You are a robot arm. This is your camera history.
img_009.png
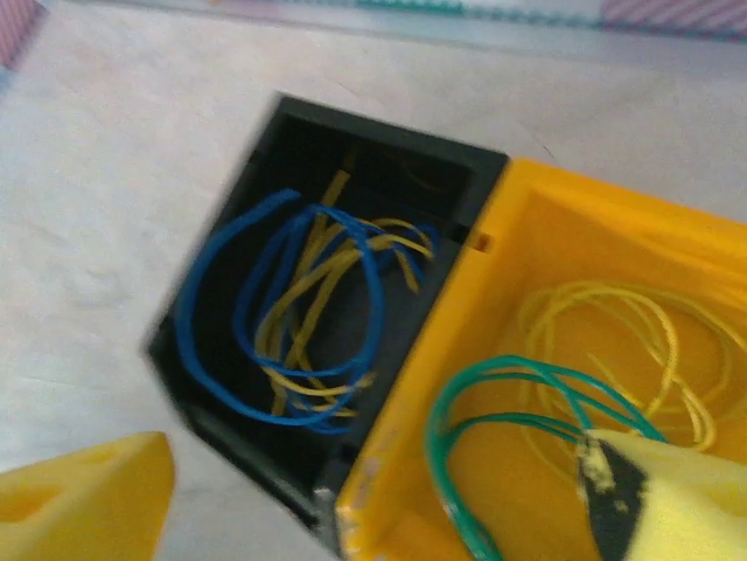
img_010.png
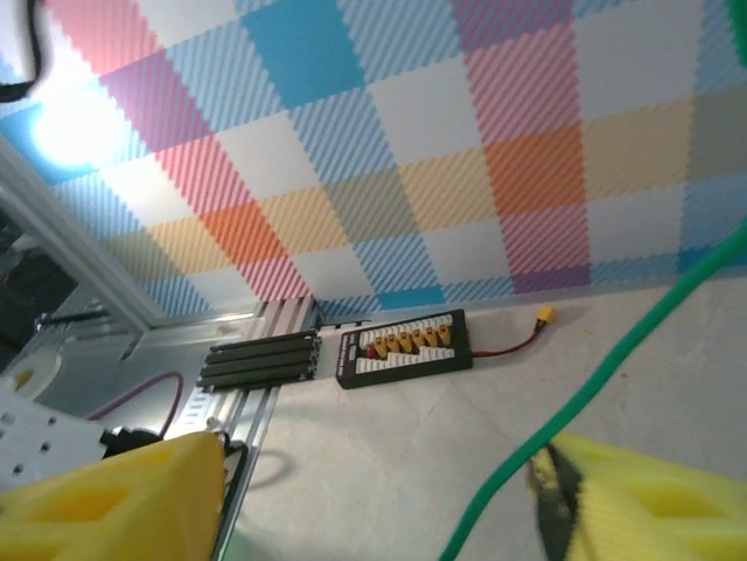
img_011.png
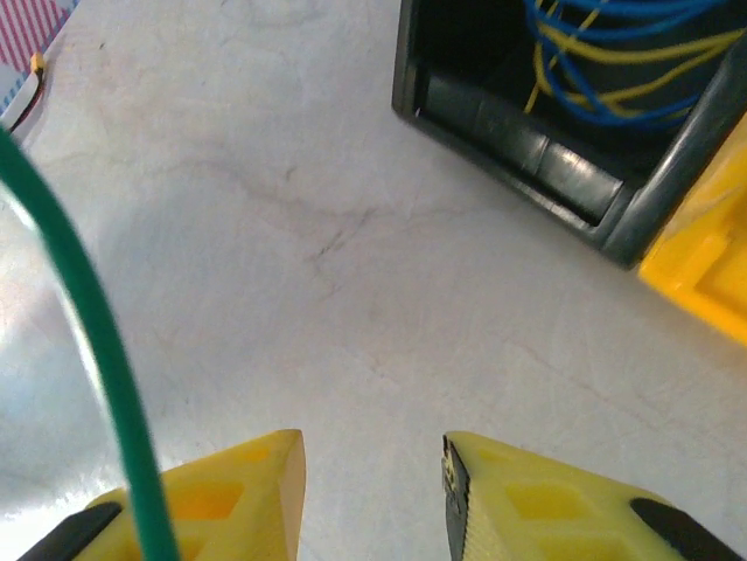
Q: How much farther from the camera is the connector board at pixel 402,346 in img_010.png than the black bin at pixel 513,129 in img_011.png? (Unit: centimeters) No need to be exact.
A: 32 cm
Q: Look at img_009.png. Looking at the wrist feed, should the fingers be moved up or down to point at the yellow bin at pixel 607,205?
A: Up
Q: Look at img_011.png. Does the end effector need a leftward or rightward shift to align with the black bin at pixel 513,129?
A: Right
